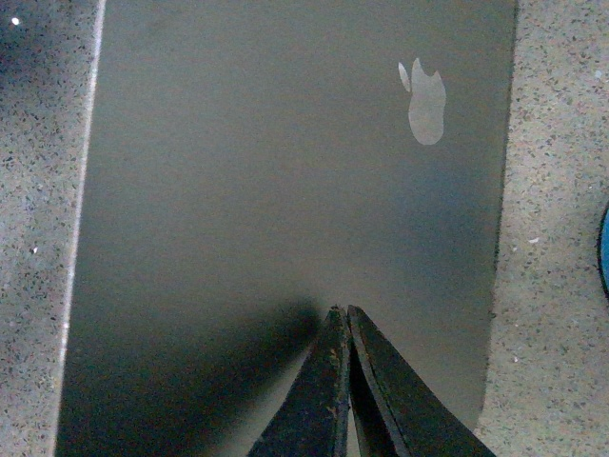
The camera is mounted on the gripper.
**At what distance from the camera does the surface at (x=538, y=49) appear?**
23 cm.

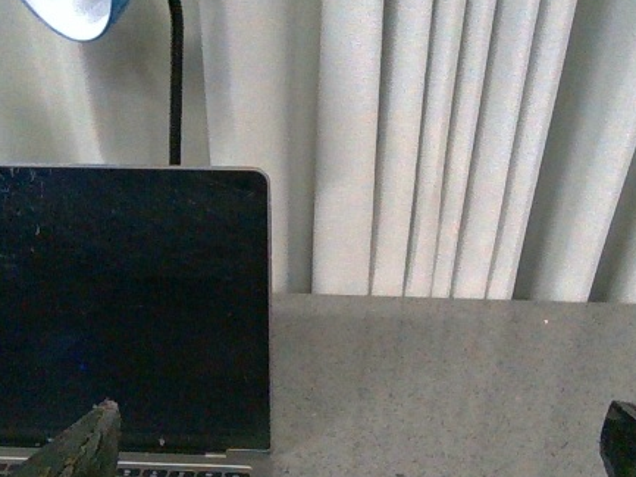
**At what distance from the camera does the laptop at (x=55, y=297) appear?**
37 cm.

